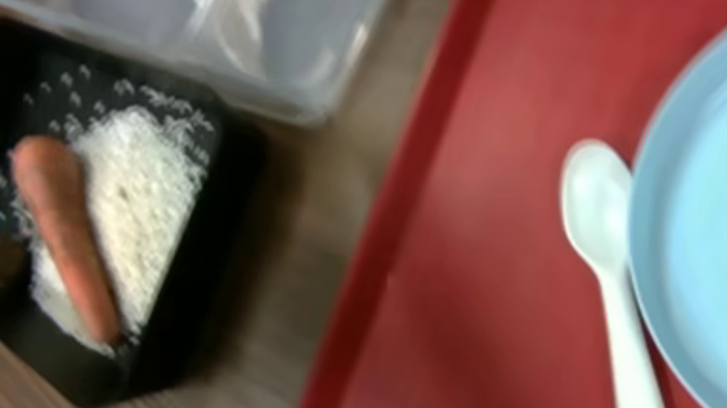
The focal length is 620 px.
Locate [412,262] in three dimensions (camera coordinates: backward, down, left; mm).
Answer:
(-298, 29, -25)

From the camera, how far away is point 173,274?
328 mm

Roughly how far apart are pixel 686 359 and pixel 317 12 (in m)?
0.264

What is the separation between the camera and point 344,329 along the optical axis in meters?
0.302

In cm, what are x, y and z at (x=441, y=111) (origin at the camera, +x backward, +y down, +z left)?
(-30.2, -4.5, -3.9)

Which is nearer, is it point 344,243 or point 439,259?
point 439,259

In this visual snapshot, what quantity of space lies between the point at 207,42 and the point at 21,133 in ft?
0.642

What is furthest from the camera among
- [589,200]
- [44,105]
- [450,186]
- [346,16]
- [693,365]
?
[44,105]

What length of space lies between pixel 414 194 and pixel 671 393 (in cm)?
14.6

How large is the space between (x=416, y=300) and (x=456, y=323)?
0.077 feet

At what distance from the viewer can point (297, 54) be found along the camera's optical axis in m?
0.361

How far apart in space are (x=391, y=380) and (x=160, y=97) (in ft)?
0.807

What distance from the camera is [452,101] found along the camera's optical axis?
0.303 metres

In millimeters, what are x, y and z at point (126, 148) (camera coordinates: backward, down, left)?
(-423, -35, 152)

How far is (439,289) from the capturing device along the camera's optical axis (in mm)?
287

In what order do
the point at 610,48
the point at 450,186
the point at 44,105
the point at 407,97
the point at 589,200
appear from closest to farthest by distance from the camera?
the point at 589,200
the point at 610,48
the point at 450,186
the point at 407,97
the point at 44,105

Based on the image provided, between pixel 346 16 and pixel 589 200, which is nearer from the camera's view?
pixel 589 200

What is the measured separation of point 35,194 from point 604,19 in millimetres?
350

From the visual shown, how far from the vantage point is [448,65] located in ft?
0.989

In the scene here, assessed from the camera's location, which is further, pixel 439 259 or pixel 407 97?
pixel 407 97

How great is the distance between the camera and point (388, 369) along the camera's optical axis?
0.293 metres

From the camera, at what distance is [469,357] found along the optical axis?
272mm

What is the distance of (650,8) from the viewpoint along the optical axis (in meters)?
0.260
